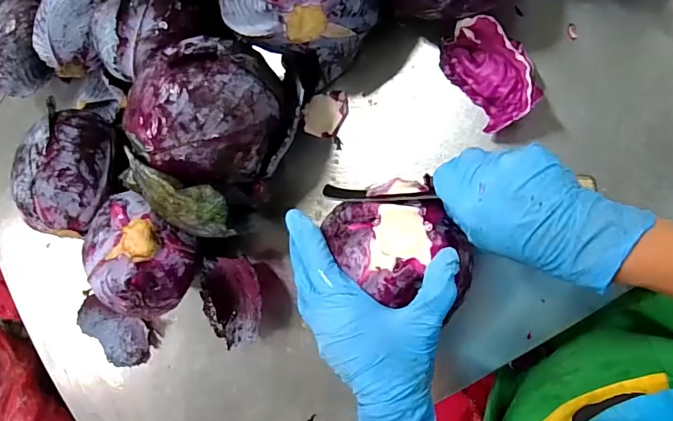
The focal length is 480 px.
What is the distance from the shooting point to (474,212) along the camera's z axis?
30.6 cm

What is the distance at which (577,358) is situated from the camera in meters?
0.40

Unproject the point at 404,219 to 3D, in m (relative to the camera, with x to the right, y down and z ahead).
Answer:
(0.047, 0.006, 0.337)

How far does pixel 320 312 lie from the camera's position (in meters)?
0.34

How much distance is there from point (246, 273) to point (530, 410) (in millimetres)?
318

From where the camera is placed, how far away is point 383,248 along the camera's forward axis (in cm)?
32.9

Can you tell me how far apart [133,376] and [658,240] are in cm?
61.7

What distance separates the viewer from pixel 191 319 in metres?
0.55

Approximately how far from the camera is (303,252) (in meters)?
0.35

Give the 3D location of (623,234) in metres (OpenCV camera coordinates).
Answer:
(0.175, 0.010, 0.259)

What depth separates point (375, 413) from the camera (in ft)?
1.03

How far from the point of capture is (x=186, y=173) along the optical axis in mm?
412

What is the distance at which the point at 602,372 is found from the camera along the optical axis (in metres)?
0.35

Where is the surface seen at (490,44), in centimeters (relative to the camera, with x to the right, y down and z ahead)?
(12.9, -15.1, 39.7)

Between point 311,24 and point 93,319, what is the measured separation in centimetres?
46.1
